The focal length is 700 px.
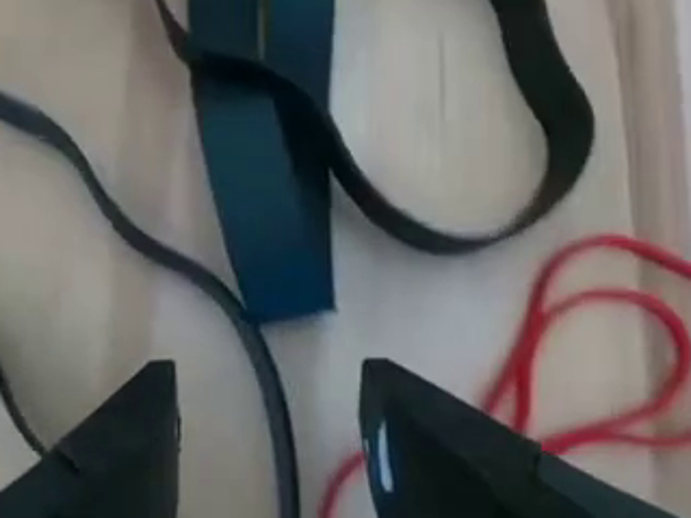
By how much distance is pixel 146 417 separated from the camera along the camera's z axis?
0.264 feet

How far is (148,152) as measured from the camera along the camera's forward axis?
0.15m

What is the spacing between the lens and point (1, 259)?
0.14 meters

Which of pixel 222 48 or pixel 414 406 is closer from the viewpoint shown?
pixel 414 406

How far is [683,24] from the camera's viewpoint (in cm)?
19.7

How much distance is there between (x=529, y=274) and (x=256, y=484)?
3.07 inches

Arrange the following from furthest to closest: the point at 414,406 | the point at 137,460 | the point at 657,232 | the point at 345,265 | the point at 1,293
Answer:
the point at 657,232
the point at 345,265
the point at 1,293
the point at 414,406
the point at 137,460

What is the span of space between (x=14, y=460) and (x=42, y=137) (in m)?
0.07

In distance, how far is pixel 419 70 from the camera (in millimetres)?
176

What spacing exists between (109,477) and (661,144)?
0.538ft

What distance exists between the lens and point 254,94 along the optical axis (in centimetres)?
14.5

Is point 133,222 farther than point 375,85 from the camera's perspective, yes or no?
No

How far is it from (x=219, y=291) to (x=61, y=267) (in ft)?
0.11

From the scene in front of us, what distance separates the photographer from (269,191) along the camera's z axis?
136 millimetres

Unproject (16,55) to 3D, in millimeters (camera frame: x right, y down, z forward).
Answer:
(-75, -47, 151)

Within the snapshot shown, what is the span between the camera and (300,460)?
0.15m

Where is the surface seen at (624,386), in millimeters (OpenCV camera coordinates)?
(61, 29, 171)
